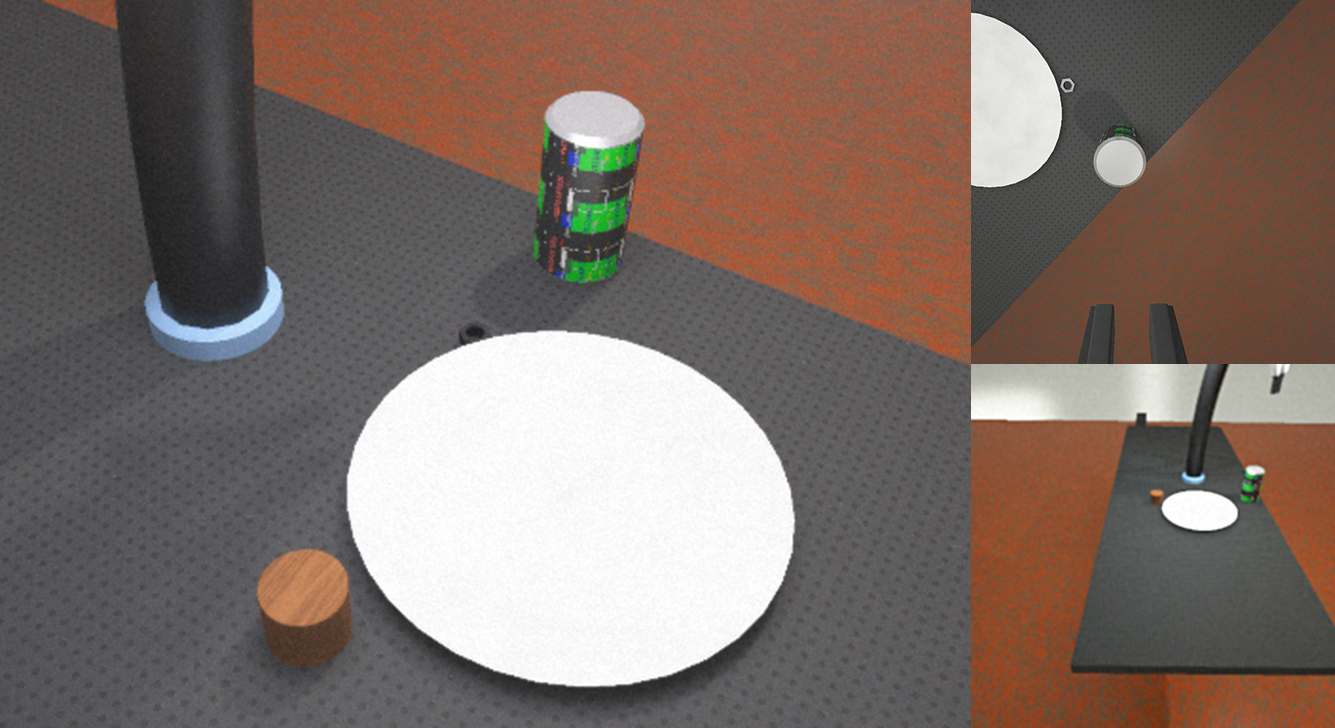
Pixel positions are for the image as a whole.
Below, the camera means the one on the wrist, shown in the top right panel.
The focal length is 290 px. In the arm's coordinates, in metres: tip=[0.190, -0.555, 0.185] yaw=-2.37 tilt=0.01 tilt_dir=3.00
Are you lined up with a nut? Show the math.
Nut: pixel (1063, 86)
Spot straight below the gripper: (1128, 164)
Error right in the picture ≈ -0.095 m
Error up in the picture ≈ 0.093 m
Picture right, in the arm's axes = (cos(yaw), sin(yaw)) = (cos(-2.37), sin(-2.37)) = (-0.717, -0.697)
Picture up, in the arm's axes = (-sin(yaw), cos(yaw)) = (0.697, -0.717)
Move = error right × picture right + error up × picture up = -0.095 × (-0.717, -0.697) + 0.093 × (0.697, -0.717) = (0.133, 0.000) m
Target = tip + move = (0.190, -0.555) + (0.133, 0.000) = (0.323, -0.555) m
Length of the move = √(0.133² + 0.000²) = 0.133 m
Lined up (within 0.02 m)? 0.133 ≥ 0.02, so no
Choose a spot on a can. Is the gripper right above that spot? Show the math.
Can: pixel (1120, 156)
Spot straight below the gripper: (1128, 164)
Error right in the picture ≈ -0.010 m
Error up in the picture ≈ 0.011 m
Picture right, in the arm's axes = (cos(yaw), sin(yaw)) = (cos(-2.37), sin(-2.37)) = (-0.717, -0.697)
Picture up, in the arm's axes = (-sin(yaw), cos(yaw)) = (0.697, -0.717)
Move = error right × picture right + error up × picture up = -0.010 × (-0.717, -0.697) + 0.011 × (0.697, -0.717) = (0.015, -0.001) m
Target = tip + move = (0.190, -0.555) + (0.015, -0.001) = (0.205, -0.556) m
Length of the move = √(0.015² + (-0.001)²) = 0.015 m
Lined up (within 0.02 m)? 0.015 < 0.02, so yes
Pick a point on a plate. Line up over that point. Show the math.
Plate: pixel (976, 99)
Spot straight below the gripper: (1128, 164)
Error right in the picture ≈ -0.234 m
Error up in the picture ≈ 0.076 m
Picture right, in the arm's axes = (cos(yaw), sin(yaw)) = (cos(-2.37), sin(-2.37)) = (-0.717, -0.697)
Picture up, in the arm's axes = (-sin(yaw), cos(yaw)) = (0.697, -0.717)
Move = error right × picture right + error up × picture up = -0.234 × (-0.717, -0.697) + 0.076 × (0.697, -0.717) = (0.221, 0.109) m
Target = tip + move = (0.190, -0.555) + (0.221, 0.109) = (0.411, -0.446) m
Length of the move = √(0.221² + 0.109²) = 0.246 m
Lined up before the move (within 0.02 m)? 0.246 ≥ 0.02, so no
